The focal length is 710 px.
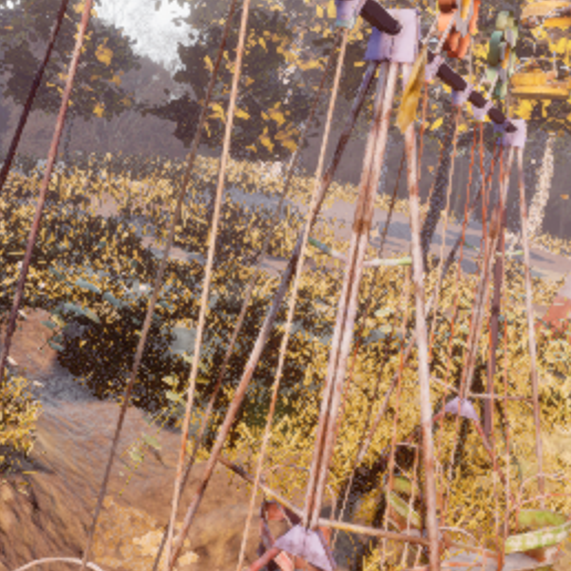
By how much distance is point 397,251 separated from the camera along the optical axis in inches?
1653

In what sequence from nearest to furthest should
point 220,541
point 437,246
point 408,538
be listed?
point 408,538
point 220,541
point 437,246

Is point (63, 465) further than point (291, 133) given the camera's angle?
No

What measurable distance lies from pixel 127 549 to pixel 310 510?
451cm

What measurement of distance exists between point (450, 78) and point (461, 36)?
0.48m

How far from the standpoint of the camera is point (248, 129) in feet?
123

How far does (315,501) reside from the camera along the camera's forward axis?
20.8 feet

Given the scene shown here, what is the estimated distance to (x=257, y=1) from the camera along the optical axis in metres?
63.0

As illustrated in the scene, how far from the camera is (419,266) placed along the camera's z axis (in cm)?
583

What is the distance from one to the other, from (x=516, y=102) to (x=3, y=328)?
77.3ft

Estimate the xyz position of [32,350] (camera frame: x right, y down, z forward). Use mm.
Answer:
(-5960, 1459, 16231)

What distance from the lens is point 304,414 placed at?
15.5 meters

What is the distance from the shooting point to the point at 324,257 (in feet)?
115

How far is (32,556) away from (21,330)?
28.9 feet

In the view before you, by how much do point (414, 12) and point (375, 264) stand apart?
6.83 feet

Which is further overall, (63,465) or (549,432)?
(549,432)

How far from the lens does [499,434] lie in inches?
598

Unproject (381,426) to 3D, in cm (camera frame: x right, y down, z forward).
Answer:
(197, 291, 1583)

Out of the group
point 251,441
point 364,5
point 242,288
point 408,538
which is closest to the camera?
point 364,5

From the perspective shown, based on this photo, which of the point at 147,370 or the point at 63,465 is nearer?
the point at 63,465

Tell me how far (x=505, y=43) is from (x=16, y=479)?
27.8ft

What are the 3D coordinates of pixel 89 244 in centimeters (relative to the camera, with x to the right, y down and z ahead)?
(-792, -174, 2767)

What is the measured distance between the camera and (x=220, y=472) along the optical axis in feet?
38.1
